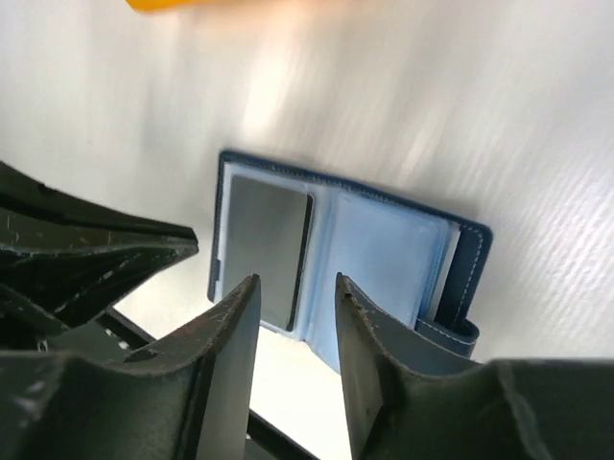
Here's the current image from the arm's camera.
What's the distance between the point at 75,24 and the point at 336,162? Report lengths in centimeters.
About 21.2 cm, straight-line.

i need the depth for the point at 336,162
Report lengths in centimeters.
The depth is 19.7 cm.

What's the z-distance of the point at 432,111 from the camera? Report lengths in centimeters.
Depth: 17.1 cm.

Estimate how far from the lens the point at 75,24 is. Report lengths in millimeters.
It's about 254 mm away.

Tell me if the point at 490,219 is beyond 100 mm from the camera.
Yes.

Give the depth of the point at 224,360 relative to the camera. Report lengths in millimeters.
Somewhere near 79 mm.

